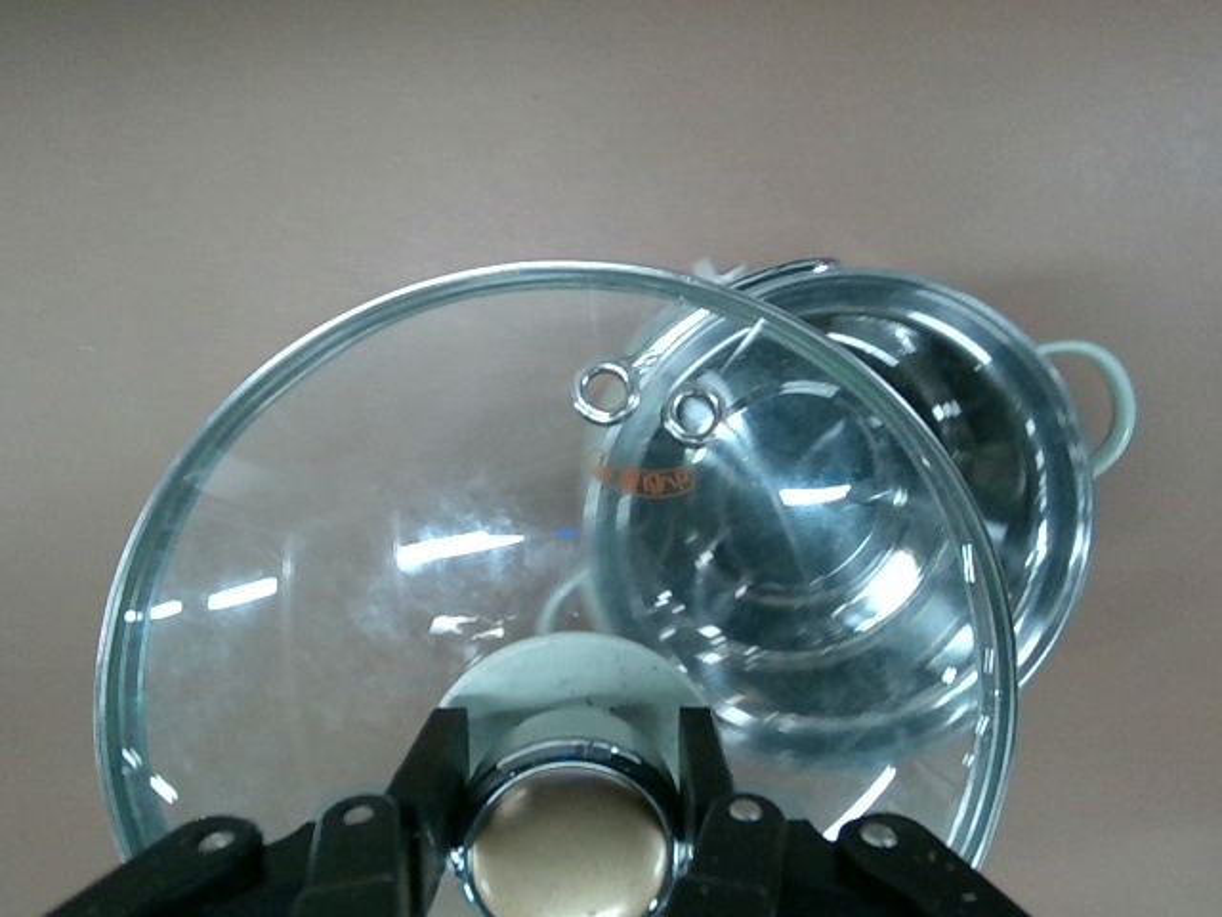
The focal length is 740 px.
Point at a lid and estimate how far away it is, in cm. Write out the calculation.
Position in the image: (270, 568)
Endpoints: (124, 557), (992, 563)
Size in pixels = √((992 − 124)² + (563 − 557)²) = 868 px
Actual size ≈ 22.6 cm
Depth = focal length × actual size / size in pixels = 740 × 22.6 / 868 = 19.3 cm
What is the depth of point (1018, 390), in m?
0.352
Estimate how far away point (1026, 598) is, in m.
0.378
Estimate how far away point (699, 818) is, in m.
0.119
